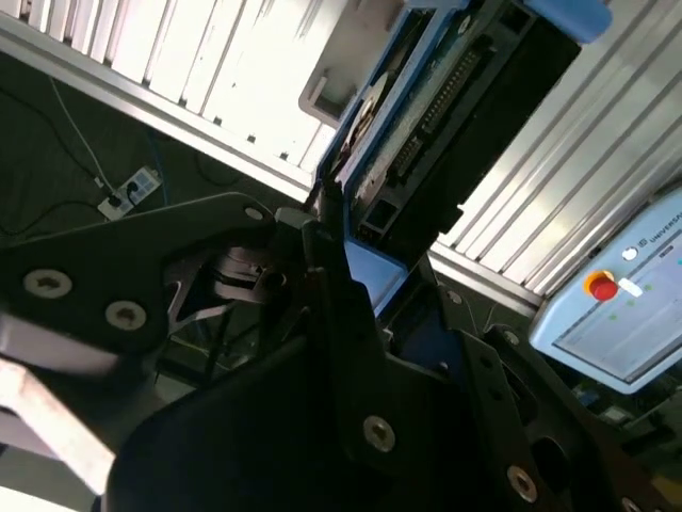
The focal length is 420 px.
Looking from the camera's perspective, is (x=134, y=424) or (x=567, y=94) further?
(x=567, y=94)

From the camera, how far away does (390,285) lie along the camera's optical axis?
0.121 metres

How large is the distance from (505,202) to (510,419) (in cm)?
46.8

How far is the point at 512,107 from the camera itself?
0.326 ft

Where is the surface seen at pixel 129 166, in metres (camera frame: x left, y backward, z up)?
(0.661, -1.327, 0.275)

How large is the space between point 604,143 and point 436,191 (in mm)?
465

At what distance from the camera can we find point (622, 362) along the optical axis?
602mm

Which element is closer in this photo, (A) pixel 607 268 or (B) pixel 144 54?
(B) pixel 144 54

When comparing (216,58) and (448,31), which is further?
(216,58)

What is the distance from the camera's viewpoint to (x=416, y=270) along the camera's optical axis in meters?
0.136

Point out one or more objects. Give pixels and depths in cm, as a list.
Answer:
- disk (426, 96): 10.8 cm

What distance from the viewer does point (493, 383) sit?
0.088m

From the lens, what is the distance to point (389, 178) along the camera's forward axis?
11.1 cm

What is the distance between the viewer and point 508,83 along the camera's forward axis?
9.7 cm

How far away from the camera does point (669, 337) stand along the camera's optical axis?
1.893 feet

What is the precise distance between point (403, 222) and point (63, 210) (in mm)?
1597

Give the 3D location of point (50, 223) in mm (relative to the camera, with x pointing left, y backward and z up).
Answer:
(982, -1425, 104)

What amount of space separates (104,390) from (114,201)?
150.4 cm
